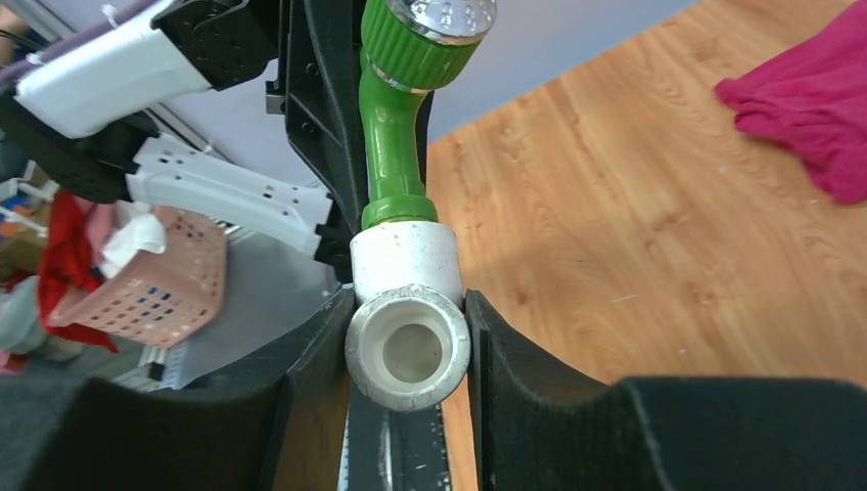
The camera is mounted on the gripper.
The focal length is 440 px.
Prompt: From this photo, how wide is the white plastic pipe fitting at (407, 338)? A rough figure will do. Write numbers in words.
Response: three centimetres

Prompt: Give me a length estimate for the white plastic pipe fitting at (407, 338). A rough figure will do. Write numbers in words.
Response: six centimetres

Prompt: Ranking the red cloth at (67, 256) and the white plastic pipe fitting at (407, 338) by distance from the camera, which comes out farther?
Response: the red cloth

